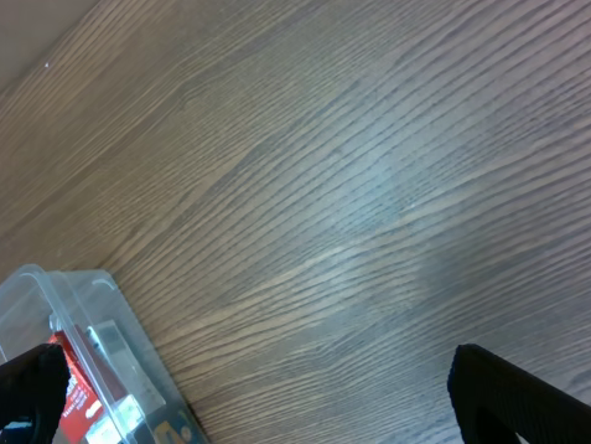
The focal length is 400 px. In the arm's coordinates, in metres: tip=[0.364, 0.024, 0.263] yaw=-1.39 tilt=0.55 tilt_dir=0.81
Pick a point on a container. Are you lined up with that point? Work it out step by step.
Container: at (6, 320)
Going straight down, the gripper lands at: (362, 261)
Gap right in the picture ≈ -0.375 m
Gap up in the picture ≈ -0.075 m
Picture right, in the arm's axes = (cos(yaw), sin(yaw)) = (cos(-1.39), sin(-1.39)) = (0.180, -0.984)
Picture up, in the arm's axes = (-sin(yaw), cos(yaw)) = (0.984, 0.180)
Move = gap right · picture right + gap up · picture up = -0.375 · (0.180, -0.984) + (-0.075) · (0.984, 0.180) = (-0.141, 0.355) m
Goal = tip + move = (0.364, 0.024) + (-0.141, 0.355) = (0.223, 0.379) m
Distance to move = √((-0.141)² + 0.355²) = 0.382 m
Lined up (within 0.02 m)? 0.382 ≥ 0.02, so no
